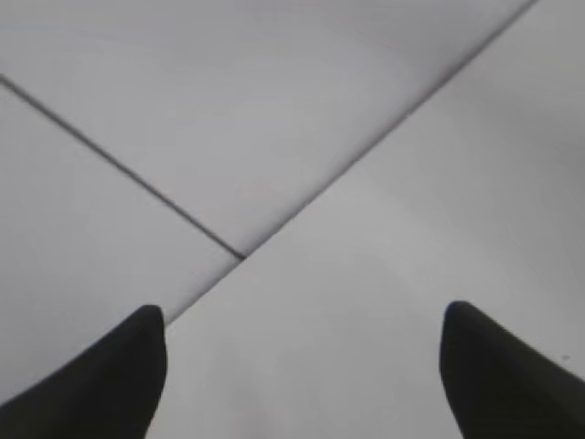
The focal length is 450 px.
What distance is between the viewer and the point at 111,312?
1.080 ft

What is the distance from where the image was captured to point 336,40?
31.6 cm

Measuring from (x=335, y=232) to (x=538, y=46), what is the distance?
21.0 cm

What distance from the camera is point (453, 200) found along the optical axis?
0.997 ft

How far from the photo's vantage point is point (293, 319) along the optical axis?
0.308 metres

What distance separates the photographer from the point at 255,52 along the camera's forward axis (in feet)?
0.968

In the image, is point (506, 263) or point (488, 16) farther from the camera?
point (488, 16)

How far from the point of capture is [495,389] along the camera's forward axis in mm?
91

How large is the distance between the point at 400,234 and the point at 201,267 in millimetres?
153

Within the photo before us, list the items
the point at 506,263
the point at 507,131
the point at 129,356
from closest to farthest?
the point at 129,356 < the point at 506,263 < the point at 507,131

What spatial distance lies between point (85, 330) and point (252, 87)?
20.9cm

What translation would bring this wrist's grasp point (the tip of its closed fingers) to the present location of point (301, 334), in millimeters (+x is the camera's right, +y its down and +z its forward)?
(3, 51, 180)

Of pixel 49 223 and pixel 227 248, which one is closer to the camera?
pixel 49 223

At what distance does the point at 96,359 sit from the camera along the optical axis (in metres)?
0.090

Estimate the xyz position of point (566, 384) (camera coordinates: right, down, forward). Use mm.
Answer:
(48, 32, 80)

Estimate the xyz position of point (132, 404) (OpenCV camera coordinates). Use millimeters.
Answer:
(-35, 44, 99)

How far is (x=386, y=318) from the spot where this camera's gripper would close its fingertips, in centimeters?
17.4

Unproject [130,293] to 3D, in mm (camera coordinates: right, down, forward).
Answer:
(-119, 65, 330)

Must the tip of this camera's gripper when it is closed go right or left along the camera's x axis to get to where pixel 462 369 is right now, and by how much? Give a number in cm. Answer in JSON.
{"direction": "right", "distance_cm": 3.7}

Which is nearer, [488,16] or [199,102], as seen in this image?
[199,102]

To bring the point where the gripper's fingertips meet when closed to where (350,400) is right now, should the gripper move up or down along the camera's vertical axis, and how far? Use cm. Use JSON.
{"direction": "down", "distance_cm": 7.9}

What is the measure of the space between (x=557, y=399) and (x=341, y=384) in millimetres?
211

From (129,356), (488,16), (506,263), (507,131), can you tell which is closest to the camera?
(129,356)

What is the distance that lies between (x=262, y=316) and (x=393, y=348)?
0.317 feet

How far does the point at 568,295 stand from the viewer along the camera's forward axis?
0.799 feet

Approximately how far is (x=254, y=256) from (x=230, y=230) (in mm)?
28

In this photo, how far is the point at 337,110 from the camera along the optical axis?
1.117ft
